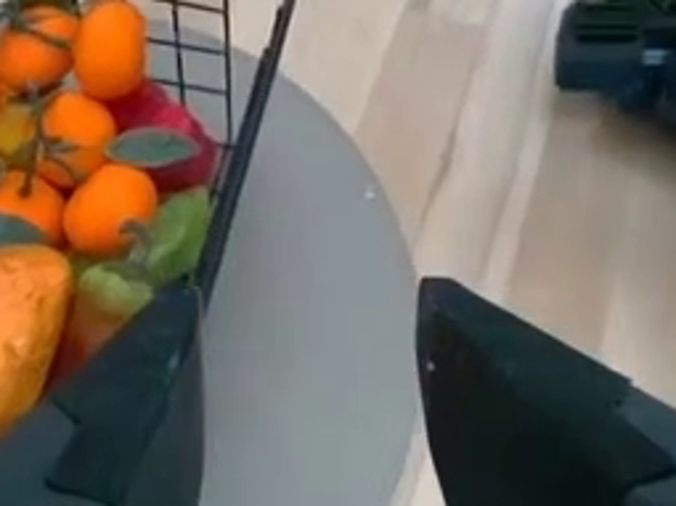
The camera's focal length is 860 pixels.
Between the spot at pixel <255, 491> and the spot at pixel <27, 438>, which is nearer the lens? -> The spot at pixel <27, 438>
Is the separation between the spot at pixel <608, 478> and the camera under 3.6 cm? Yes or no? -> No
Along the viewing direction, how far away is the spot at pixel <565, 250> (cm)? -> 44.4 cm
